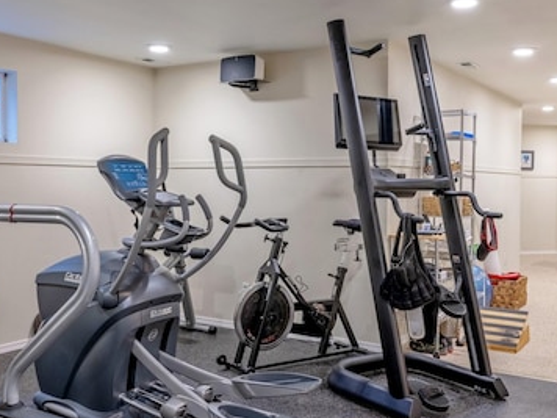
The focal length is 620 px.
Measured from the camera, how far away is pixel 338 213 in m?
4.88

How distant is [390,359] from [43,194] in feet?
9.91

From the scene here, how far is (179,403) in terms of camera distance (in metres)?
2.84

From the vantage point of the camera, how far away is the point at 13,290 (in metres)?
4.67

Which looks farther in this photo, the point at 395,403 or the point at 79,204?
the point at 79,204

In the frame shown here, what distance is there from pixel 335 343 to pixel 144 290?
1929mm

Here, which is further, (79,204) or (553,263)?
(553,263)

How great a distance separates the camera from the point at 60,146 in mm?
5005

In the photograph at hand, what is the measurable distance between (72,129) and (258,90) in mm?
1582

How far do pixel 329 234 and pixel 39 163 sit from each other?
2.34 meters

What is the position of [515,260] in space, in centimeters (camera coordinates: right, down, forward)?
(295, 64, 769)

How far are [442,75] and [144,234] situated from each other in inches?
146

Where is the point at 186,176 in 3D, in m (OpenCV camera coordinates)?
(-0.85, -0.31, 5.72)

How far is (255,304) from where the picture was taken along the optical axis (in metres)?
4.20

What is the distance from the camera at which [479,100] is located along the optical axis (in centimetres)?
651

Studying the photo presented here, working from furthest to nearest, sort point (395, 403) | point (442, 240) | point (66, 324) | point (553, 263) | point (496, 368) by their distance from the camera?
1. point (553, 263)
2. point (442, 240)
3. point (496, 368)
4. point (395, 403)
5. point (66, 324)

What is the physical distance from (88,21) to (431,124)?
2.37m

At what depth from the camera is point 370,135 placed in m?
4.23

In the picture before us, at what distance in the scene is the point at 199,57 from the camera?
17.4 feet

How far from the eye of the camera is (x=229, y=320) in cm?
552

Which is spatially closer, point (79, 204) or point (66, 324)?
point (66, 324)

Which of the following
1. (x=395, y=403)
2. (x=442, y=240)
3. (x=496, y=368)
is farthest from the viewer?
(x=442, y=240)

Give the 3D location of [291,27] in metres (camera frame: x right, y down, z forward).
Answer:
(0.09, -1.28, 4.33)
